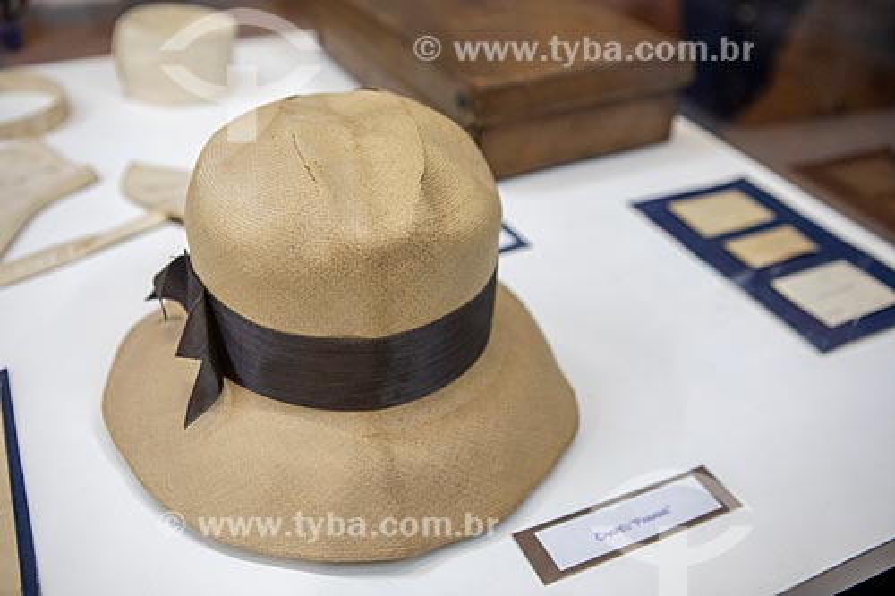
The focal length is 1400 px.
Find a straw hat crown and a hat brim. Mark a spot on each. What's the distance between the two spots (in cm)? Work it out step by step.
Straw hat crown: at (344, 215), depth ≈ 74.4 cm
Hat brim: at (342, 448), depth ≈ 77.7 cm
Gap in the image plane ≈ 12.7 cm
Depth gap = 77.7 − 74.4 = 3.3 cm
Distance = √(gap in the image plane² + depth gap²) = √(12.7² + 3.3²) = 13.1 cm
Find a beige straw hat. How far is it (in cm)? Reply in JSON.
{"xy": [351, 280], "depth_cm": 74.1}
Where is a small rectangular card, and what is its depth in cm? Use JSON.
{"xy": [623, 523], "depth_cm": 82.6}
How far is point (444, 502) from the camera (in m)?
0.785
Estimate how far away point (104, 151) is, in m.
1.210
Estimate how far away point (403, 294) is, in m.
0.753
